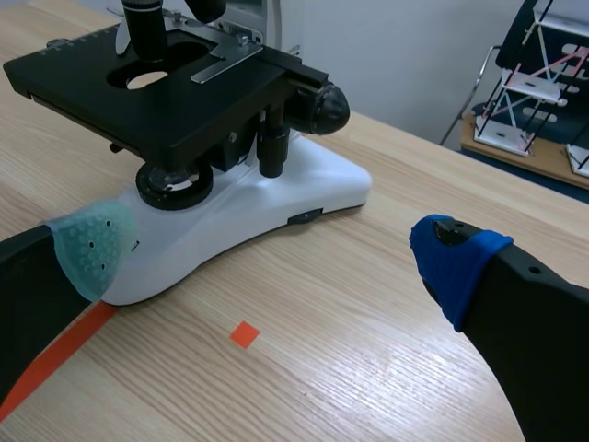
The matching black round knob at (321, 108): more than 0.4 meters from the lens or not? Answer: Nope.
The spot at (208, 18): more than 0.6 meters from the lens or not? Answer: Nope.
The spot at (321, 37): more than 0.7 meters from the lens or not? Answer: Yep.
The spot at (470, 219): more than 1 meter from the lens or not? Answer: Nope.
The spot at (290, 76): more than 0.1 meters from the lens or not? Answer: Yep.
The spot at (562, 222): more than 0.3 meters from the lens or not? Answer: Yep.
How far into the scene is the spot at (157, 105), counting from the camera? Round it. Answer in a sentence. Answer: The range from the camera to the spot at (157, 105) is 0.21 meters.
Camera distance of the spot at (470, 276)? Round it. Answer in a sentence. Answer: The camera's distance to the spot at (470, 276) comes out to 0.09 meters.
